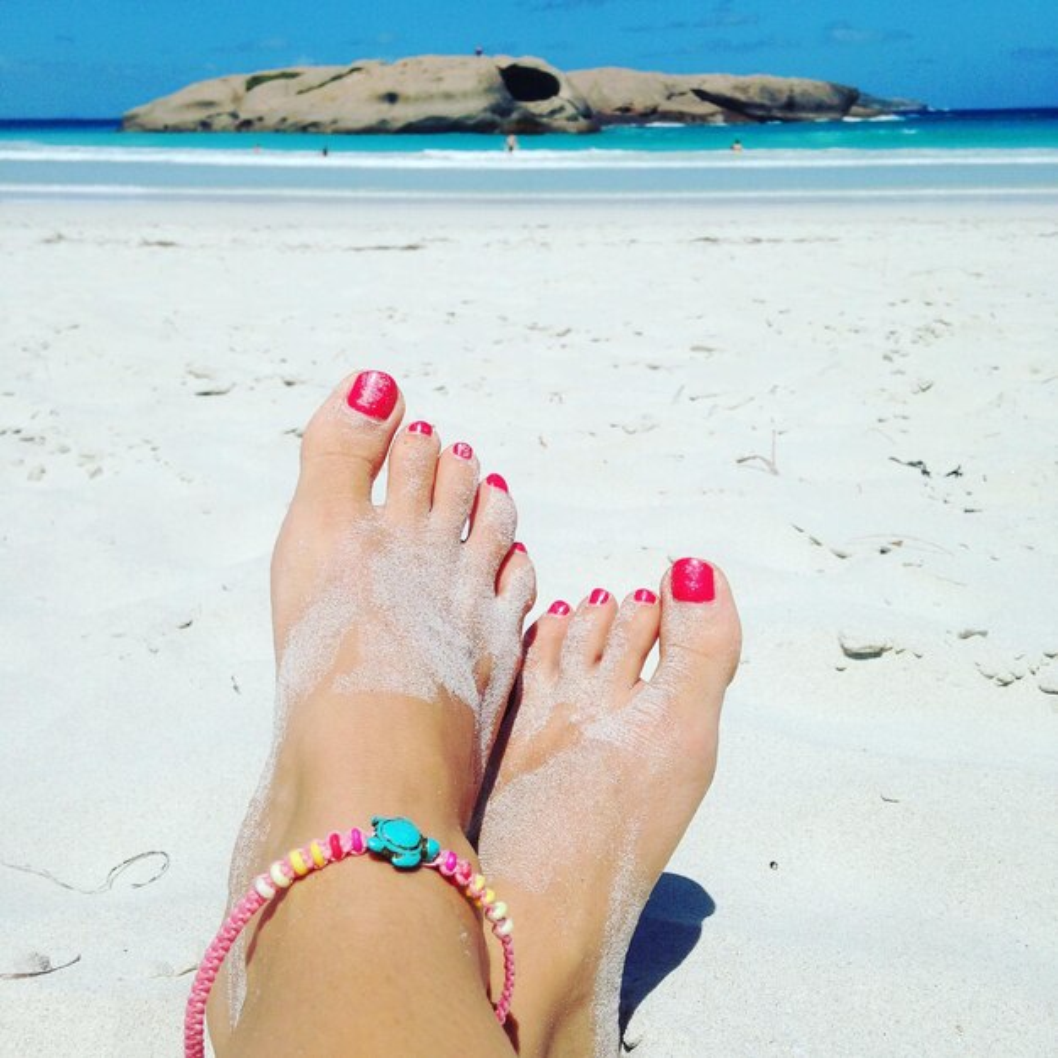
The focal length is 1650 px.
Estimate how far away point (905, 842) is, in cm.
48.7
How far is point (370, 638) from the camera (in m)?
0.530
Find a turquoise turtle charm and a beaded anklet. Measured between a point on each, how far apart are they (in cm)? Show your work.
Turquoise turtle charm: pixel (401, 842), depth ≈ 43.0 cm
Beaded anklet: pixel (320, 857), depth ≈ 42.7 cm
Gap across the image ≈ 2.1 cm
Depth gap = 43.0 − 42.7 = 0.3 cm
Distance = √(gap across the image² + depth gap²) = √(2.1² + 0.3²) = 2.1 cm
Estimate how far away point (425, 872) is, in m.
0.435
